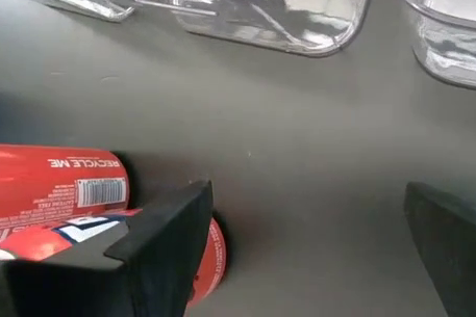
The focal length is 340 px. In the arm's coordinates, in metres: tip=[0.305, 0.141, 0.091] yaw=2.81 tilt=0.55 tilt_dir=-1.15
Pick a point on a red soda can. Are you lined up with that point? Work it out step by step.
Red soda can: at (41, 240)
Where the gripper would land: (360, 168)
Gap right in the image ≈ -0.105 m
Gap up in the image ≈ -0.023 m
Image right, in the arm's axes = (cos(yaw), sin(yaw)) = (cos(2.81), sin(2.81)) = (-0.946, 0.326)
Image up, in the arm's axes = (-sin(yaw), cos(yaw)) = (-0.326, -0.946)
Move = gap right × image right + gap up × image up = -0.105 × (-0.946, 0.326) + (-0.023) × (-0.326, -0.946) = (0.107, -0.012) m
Goal = tip + move = (0.305, 0.141) + (0.107, -0.012) = (0.412, 0.129) m
Length of the move = √(0.107² + (-0.012)²) = 0.108 m
Lined up (within 0.02 m)? 0.108 ≥ 0.02, so no
